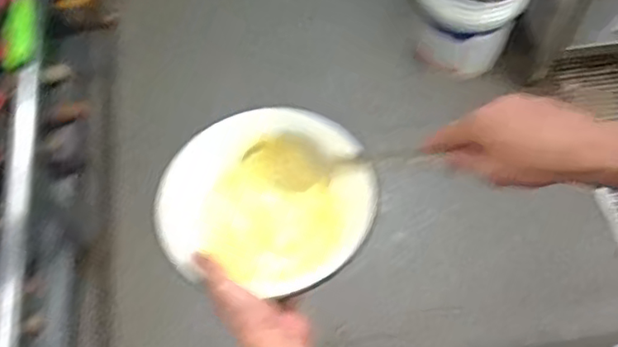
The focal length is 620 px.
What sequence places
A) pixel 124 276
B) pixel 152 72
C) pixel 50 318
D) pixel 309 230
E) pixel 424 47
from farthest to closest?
pixel 152 72
pixel 424 47
pixel 124 276
pixel 50 318
pixel 309 230

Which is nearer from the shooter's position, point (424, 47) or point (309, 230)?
point (309, 230)

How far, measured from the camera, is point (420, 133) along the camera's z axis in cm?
206.7

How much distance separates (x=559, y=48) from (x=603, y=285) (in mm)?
728

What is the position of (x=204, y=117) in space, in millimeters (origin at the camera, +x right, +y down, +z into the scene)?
(-361, -192, 2141)

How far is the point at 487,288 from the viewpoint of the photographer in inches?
58.03

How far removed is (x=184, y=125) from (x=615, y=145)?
180.5cm

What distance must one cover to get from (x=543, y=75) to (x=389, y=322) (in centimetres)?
90.3

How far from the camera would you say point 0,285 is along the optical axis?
833 mm

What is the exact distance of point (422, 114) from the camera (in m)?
2.01

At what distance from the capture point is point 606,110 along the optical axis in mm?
1897

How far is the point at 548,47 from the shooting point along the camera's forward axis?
1796mm

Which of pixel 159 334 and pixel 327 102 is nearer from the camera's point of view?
pixel 159 334

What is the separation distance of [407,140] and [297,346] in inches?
62.67

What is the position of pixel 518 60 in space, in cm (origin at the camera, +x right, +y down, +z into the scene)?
(60.4, -32.5, 179.0)

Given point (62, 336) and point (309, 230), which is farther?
point (62, 336)

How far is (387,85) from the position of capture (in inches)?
77.95

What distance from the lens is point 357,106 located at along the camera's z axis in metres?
2.11

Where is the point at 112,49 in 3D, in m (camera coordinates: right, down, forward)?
(-0.585, -0.371, 1.852)

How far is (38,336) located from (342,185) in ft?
3.08

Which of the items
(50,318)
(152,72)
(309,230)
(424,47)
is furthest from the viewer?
(152,72)

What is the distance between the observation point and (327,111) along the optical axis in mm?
2146

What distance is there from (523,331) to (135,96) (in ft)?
4.37
